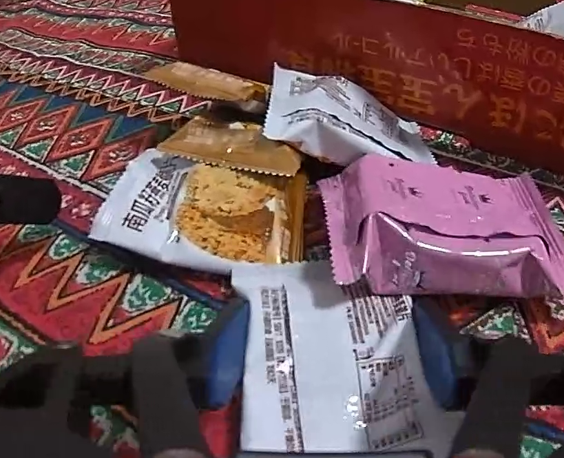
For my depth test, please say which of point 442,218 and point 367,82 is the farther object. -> Point 367,82
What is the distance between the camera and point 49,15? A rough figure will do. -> 46cm
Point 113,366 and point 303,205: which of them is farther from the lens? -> Point 303,205
